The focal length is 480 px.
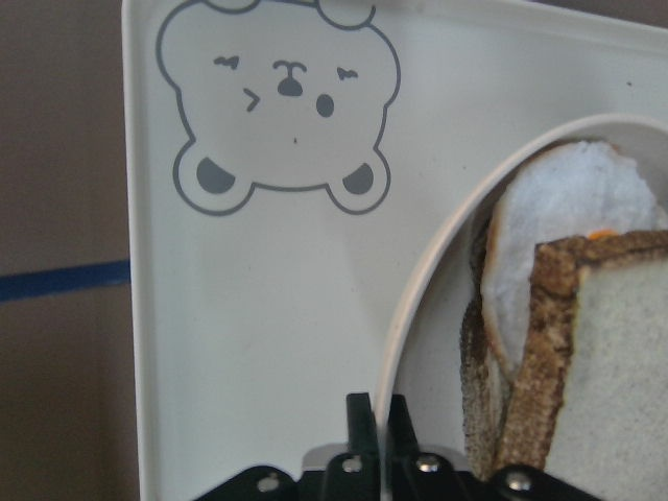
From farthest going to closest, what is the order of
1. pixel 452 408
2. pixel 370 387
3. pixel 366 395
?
pixel 370 387
pixel 452 408
pixel 366 395

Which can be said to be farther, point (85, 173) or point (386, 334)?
point (386, 334)

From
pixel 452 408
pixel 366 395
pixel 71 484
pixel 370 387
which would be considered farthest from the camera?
pixel 370 387

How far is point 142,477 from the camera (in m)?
0.20

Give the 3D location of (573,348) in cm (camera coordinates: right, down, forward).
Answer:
(7.7, 3.1, 15.6)

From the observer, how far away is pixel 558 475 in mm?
163

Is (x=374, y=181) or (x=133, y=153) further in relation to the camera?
(x=374, y=181)

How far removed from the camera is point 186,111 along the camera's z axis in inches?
8.08

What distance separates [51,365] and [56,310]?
2.3 cm

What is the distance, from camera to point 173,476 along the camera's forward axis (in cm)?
21.4

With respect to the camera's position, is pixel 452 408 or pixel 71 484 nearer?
pixel 452 408

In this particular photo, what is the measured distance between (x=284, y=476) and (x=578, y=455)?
111 millimetres

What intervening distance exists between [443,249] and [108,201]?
0.14 meters

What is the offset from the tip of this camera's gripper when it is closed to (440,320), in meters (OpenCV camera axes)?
(0.025, -0.033, 0.016)

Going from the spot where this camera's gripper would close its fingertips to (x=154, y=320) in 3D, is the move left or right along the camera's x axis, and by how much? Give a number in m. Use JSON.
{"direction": "left", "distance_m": 0.089}

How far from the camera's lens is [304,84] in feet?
0.72

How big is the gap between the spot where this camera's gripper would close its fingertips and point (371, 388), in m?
0.09

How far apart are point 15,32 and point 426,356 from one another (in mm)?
198

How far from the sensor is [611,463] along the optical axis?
6.72 inches

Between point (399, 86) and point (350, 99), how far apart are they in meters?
0.03

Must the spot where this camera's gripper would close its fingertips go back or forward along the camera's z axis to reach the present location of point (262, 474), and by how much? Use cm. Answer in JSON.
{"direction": "back", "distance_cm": 5.4}

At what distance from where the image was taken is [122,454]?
208 millimetres

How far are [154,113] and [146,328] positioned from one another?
9.0cm

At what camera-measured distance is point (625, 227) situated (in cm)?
18.0

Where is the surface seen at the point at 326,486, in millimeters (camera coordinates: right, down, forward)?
(-2, 52, 106)

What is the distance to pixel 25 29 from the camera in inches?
7.31

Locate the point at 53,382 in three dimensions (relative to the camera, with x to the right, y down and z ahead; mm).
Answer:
(-115, 53, 197)
